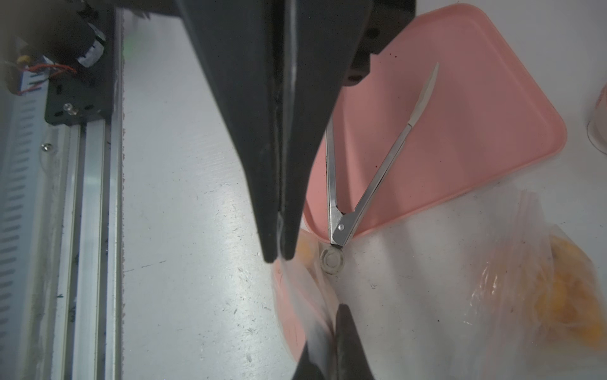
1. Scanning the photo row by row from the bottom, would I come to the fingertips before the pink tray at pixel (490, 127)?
Yes
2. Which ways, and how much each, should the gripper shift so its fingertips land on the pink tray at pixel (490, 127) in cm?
Right: 20.4 cm, up: 4.4 cm and forward: 20.5 cm
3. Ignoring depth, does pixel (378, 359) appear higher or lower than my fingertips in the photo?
Lower
